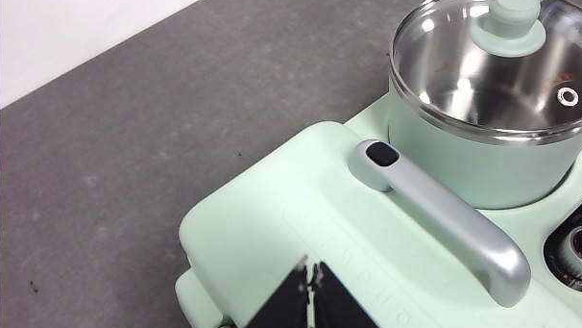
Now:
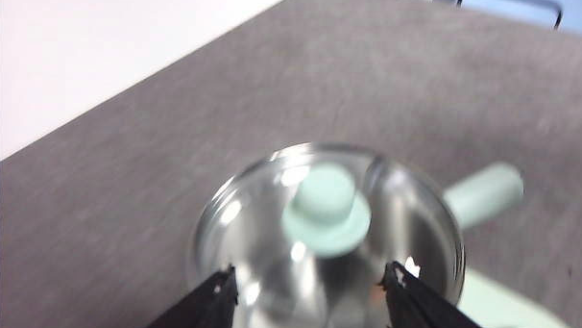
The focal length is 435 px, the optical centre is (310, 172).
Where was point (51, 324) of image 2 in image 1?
[250, 121]
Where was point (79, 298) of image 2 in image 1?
[269, 107]
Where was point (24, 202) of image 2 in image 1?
[221, 34]
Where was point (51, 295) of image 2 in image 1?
[248, 102]
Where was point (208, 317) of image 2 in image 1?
on the gripper
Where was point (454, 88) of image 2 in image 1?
out of view
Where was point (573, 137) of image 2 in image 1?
out of view
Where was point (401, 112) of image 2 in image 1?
out of view
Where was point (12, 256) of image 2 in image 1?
[217, 72]
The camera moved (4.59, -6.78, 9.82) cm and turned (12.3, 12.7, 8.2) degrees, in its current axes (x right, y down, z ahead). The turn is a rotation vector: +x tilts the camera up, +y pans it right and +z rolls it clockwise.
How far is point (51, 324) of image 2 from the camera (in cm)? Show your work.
Same point in image 1: (250, 121)
Lens distortion: small
Corrected for the turn = (250, 121) rotated by (-12.3, -12.7, -8.2) degrees = (147, 231)
Shift in x = 147 - 51 = 96 px
Pixels from centre = 147 - 310 = -163 px
Depth = (focal length * move right - pixels from centre * move ahead) / shift = (435 * 4.59 - (-163) * 9.82) / 96 = (1996.65 - (-1600.66)) / 96 = 3597.31 / 96 = 37.5 cm
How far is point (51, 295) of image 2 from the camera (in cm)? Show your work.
Same point in image 1: (248, 102)
Lens distortion: small
Corrected for the turn = (248, 102) rotated by (-12.3, -12.7, -8.2) degrees = (143, 212)
Shift in x = 143 - 51 = 92 px
Pixels from centre = 143 - 310 = -167 px
Depth = (focal length * move right - pixels from centre * move ahead) / shift = (435 * 4.59 - (-167) * 9.82) / 92 = (1996.65 - (-1639.94)) / 92 = 3636.59 / 92 = 39.5 cm
